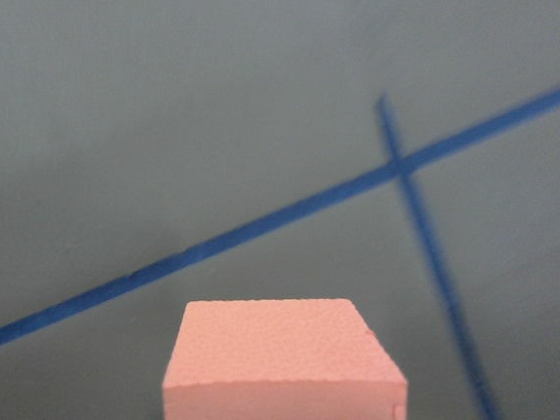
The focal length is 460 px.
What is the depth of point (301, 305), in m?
0.13
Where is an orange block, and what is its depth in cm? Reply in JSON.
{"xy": [273, 360], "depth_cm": 10.3}
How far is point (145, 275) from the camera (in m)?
0.27
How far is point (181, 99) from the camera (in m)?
0.26
